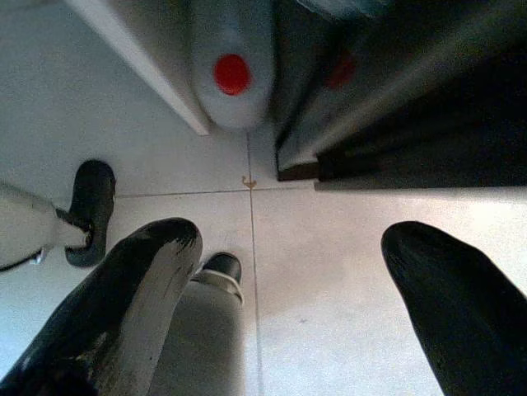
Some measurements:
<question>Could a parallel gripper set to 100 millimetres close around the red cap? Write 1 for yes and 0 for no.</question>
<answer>1</answer>
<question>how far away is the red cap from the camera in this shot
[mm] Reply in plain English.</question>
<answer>401 millimetres, roughly.</answer>
